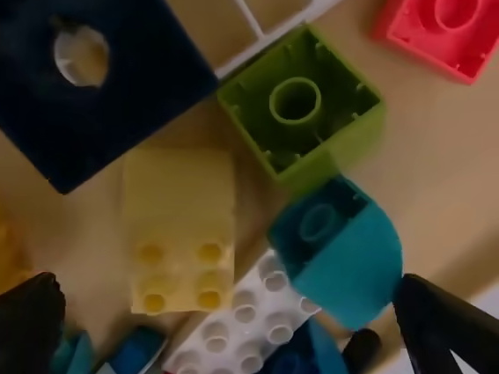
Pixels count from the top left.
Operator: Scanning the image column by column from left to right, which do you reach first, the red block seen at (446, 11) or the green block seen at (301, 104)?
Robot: the green block
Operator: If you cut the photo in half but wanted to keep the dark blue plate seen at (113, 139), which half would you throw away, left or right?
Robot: right
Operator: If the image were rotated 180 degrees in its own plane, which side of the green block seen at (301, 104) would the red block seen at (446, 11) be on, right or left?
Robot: left
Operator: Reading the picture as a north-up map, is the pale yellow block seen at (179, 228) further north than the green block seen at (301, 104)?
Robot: no
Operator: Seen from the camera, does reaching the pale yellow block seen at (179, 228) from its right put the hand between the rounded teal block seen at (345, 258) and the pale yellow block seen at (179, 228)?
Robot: yes
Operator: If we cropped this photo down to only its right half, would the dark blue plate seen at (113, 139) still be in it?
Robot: no
